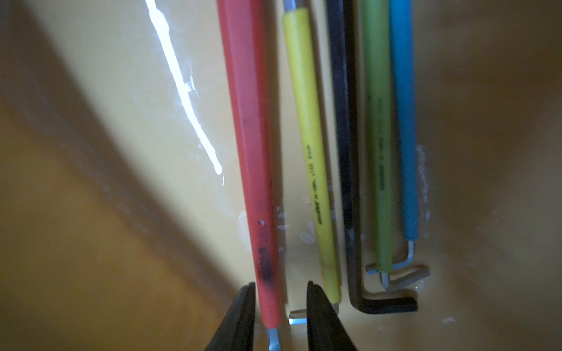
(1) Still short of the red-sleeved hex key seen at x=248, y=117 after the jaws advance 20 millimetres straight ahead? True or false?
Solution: false
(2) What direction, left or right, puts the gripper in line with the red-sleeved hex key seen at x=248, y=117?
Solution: Pretty sure it's left.
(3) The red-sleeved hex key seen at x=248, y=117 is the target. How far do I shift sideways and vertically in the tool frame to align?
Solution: You'd move 11 millimetres left and 75 millimetres up.
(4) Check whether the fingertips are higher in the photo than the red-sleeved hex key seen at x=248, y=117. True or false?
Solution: False.
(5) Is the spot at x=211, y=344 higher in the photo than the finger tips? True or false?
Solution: False.
